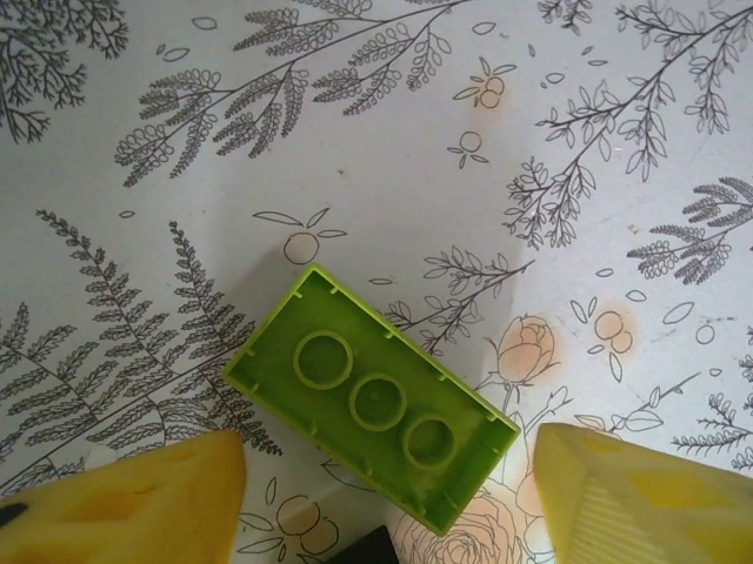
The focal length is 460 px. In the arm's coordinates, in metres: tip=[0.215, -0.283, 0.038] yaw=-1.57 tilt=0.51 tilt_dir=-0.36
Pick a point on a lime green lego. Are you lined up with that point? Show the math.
Lime green lego: at (325, 363)
Going straight down, the gripper lands at: (377, 431)
Error right in the image ≈ -0.012 m
Error up in the image ≈ 0.016 m
Image right, in the arm's axes = (cos(yaw), sin(yaw)) = (cos(-1.57), sin(-1.57)) = (0.001, -1.000)
Image up, in the arm's axes = (-sin(yaw), cos(yaw)) = (1.000, 0.001)
Move = error right · image right + error up · image up = -0.012 · (0.001, -1.000) + 0.016 · (1.000, 0.001) = (0.016, 0.012) m
New position = tip + move = (0.215, -0.283) + (0.016, 0.012) = (0.231, -0.271) m
Length of the move = √(0.016² + 0.012²) = 0.02000 m
Lined up (within 0.02 m)? 0.02000 ≥ 0.02, so no
